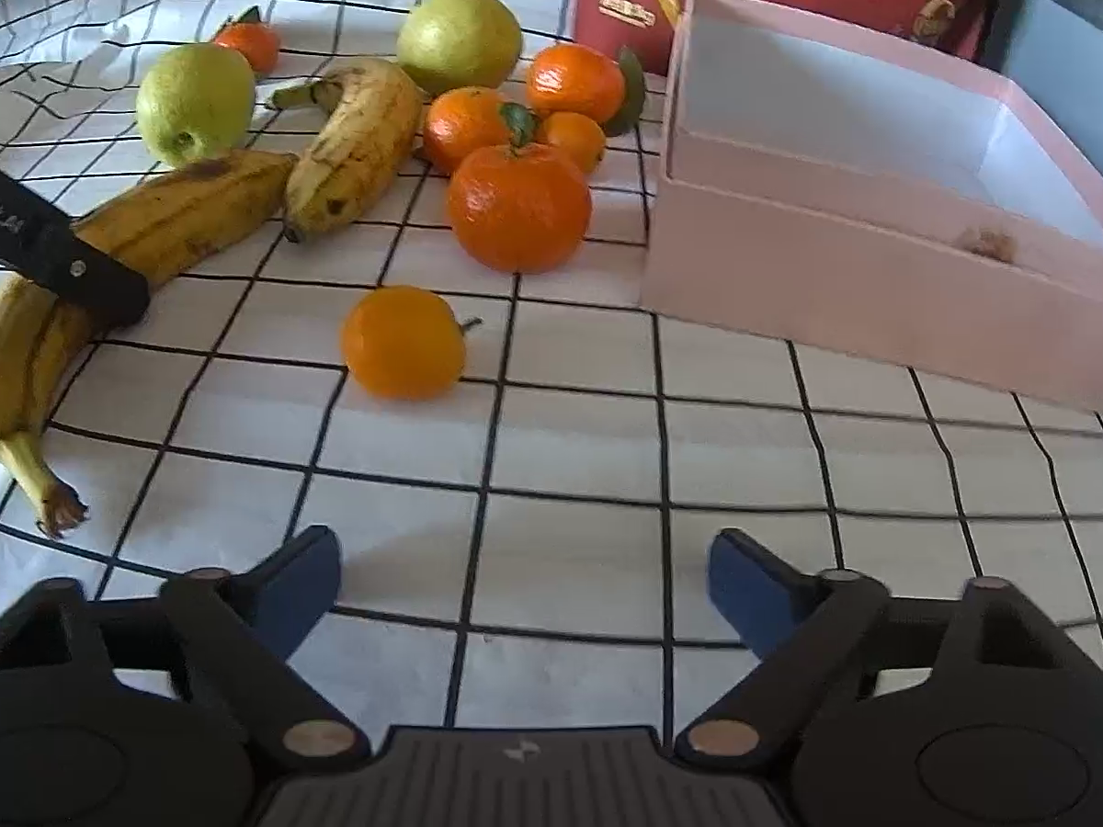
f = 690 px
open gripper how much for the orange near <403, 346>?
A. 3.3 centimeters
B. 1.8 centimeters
A
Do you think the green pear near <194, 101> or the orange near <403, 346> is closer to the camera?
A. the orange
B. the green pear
A
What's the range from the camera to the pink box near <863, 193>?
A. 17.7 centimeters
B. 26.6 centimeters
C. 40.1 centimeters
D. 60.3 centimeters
A
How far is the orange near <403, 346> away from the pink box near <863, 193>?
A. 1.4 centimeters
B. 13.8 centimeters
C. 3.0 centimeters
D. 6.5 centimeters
B
